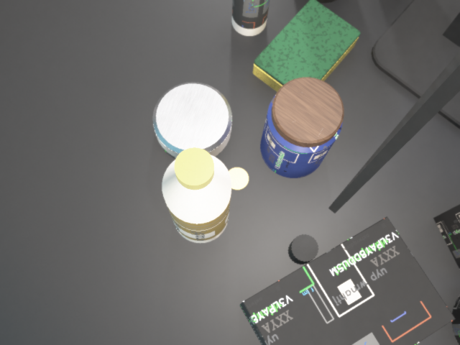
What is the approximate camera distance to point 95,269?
1.754ft

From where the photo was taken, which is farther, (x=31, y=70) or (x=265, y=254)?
(x=31, y=70)

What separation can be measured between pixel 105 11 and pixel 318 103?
0.31m

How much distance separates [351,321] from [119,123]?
324mm

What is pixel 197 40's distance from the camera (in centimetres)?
61.6

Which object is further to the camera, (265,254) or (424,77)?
(424,77)

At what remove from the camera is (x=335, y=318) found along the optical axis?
46.0 cm

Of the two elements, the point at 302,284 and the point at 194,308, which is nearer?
the point at 302,284

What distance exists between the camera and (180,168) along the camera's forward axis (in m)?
0.39

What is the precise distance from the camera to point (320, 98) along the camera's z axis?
18.76 inches

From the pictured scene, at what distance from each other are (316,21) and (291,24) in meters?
0.03

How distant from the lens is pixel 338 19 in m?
0.59

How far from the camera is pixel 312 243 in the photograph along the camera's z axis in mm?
523

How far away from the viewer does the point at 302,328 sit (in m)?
0.46

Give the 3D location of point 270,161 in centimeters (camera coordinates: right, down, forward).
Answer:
(4.3, -1.2, 54.5)

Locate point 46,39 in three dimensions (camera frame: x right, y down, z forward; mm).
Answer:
(-217, -157, 611)

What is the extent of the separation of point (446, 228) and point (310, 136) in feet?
0.64
